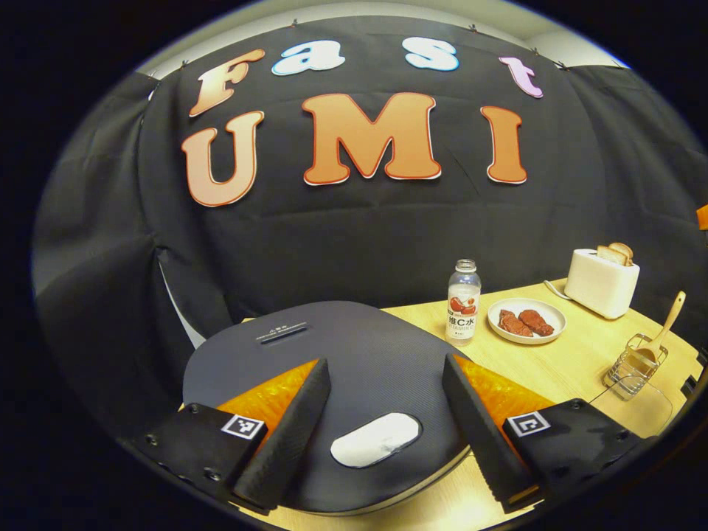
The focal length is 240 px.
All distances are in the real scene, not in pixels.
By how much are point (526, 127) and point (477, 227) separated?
0.441 m

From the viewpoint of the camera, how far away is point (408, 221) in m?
0.591

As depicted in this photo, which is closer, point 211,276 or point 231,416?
point 231,416

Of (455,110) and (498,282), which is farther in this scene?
(498,282)

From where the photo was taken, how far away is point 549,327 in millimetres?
360

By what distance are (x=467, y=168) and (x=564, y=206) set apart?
1.398ft

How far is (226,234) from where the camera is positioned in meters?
0.625

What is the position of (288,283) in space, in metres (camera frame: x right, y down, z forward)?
(-0.191, 0.059, 0.665)

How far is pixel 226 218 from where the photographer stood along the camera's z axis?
1.986 ft

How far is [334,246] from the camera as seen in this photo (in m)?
0.618

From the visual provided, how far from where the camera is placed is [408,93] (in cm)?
46.0

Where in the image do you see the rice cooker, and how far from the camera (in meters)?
[367, 359], 0.166 meters

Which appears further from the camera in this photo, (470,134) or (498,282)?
(498,282)

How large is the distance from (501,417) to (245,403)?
11.6 centimetres

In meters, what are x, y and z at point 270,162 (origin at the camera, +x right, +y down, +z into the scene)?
(-0.226, -0.302, 0.536)

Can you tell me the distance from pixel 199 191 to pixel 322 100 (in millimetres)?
454

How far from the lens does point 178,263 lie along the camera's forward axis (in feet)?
2.216

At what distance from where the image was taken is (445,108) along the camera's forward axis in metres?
0.474
